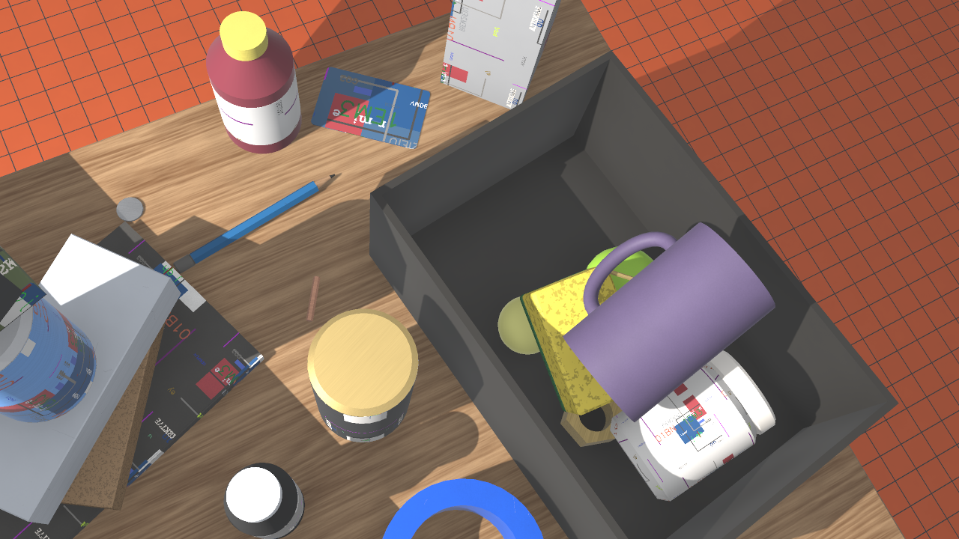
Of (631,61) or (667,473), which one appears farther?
(631,61)

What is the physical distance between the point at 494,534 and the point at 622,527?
9.2 cm

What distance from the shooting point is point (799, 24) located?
185.5 centimetres

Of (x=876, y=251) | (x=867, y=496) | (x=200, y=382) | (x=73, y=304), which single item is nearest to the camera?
(x=73, y=304)

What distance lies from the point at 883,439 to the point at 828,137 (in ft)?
1.952

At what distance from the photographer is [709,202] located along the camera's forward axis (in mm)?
616

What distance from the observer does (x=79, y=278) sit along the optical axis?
579 mm

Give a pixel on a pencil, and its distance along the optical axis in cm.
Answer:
(249, 224), 66.9 cm

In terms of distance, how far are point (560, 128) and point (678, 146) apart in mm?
113

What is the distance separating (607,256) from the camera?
598 millimetres

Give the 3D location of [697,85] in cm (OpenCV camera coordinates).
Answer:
(43.3, -36.5, 177.8)

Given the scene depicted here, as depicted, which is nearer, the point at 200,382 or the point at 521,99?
the point at 200,382

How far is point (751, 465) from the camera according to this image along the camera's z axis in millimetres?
663

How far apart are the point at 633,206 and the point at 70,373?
422 millimetres

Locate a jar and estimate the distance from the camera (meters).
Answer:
(695, 427), 0.579 meters

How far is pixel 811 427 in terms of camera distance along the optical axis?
0.656 metres

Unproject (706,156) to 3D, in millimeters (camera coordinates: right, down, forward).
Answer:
(438, -219, 1730)

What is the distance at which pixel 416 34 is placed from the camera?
74.8 centimetres

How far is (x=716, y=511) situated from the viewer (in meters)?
0.608
